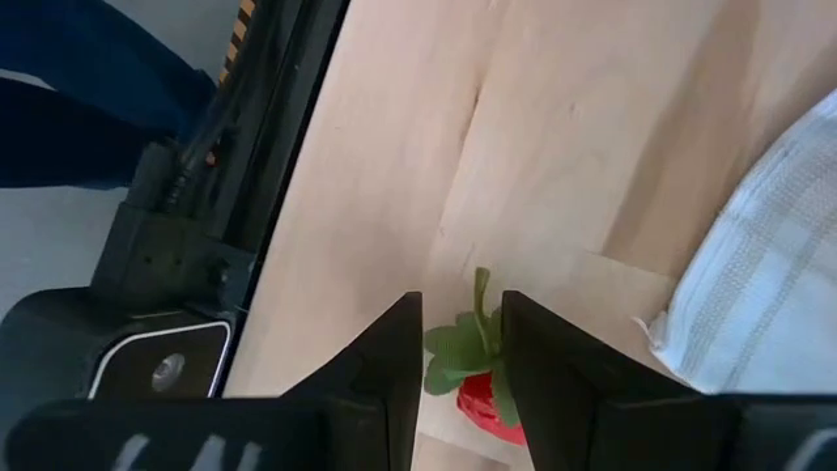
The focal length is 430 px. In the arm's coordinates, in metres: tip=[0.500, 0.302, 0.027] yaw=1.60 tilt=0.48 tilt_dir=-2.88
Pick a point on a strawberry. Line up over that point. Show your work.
Strawberry: pixel (485, 393)
Spot straight below the gripper: (470, 304)
Error right in the image: about 0.004 m
Error up in the image: about -0.022 m
Image right, in the arm's axes = (cos(yaw), sin(yaw)) = (cos(1.60), sin(1.60)) = (-0.029, 1.000)
Image up, in the arm's axes = (-sin(yaw), cos(yaw)) = (-1.000, -0.029)
Move = error right * image right + error up * image up = 0.004 * (-0.029, 1.000) + (-0.022) * (-1.000, -0.029) = (0.022, 0.005) m
Goal = tip + move = (0.500, 0.302) + (0.022, 0.005) = (0.522, 0.307) m
Distance to move = sqrt(0.022^2 + 0.005^2) = 0.023 m
Already lined up (within 0.02 m)? 0.023 >= 0.02, so no
